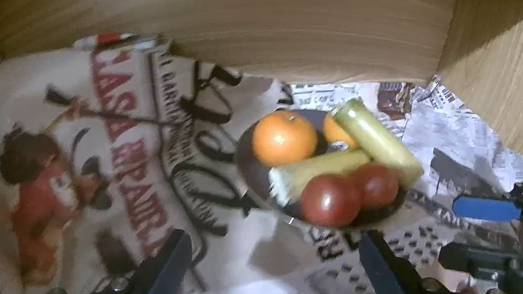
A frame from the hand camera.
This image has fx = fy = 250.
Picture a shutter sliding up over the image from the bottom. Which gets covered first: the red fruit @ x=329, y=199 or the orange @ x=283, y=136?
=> the red fruit
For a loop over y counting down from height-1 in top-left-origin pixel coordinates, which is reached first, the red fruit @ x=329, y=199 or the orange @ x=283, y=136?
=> the red fruit
